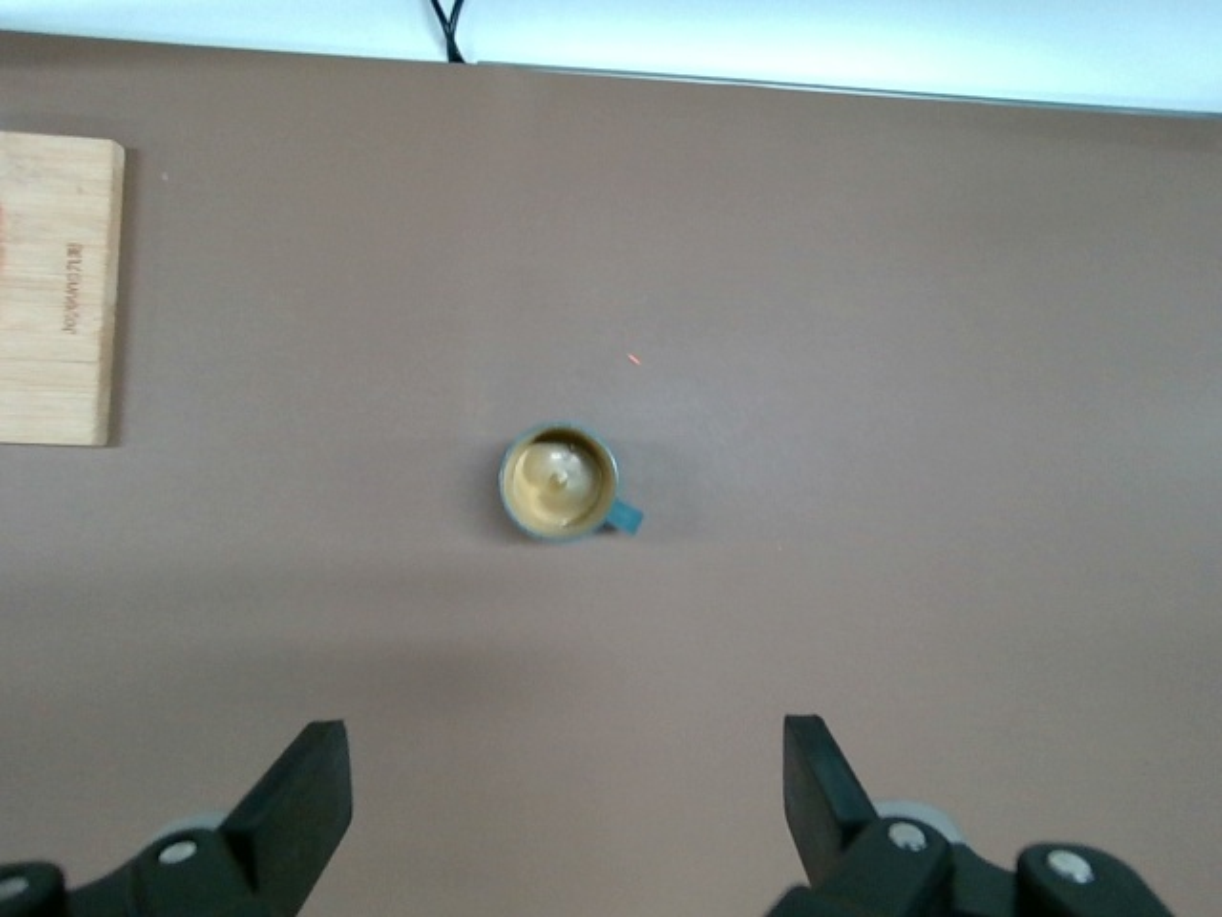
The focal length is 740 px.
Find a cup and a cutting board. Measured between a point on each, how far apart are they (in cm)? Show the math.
Cup: pixel (558, 469), depth ~ 60.0 cm
Cutting board: pixel (62, 182), depth ~ 56.5 cm
Gap in the image plane ~ 44.1 cm
Depth gap = 60.0 - 56.5 = 3.5 cm
Total distance = sqrt(gap in the image plane**2 + depth gap**2) = sqrt(44.1**2 + 3.5**2) = 44.2 cm
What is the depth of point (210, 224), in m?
0.587
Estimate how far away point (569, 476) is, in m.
0.600
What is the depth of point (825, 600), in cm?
61.1
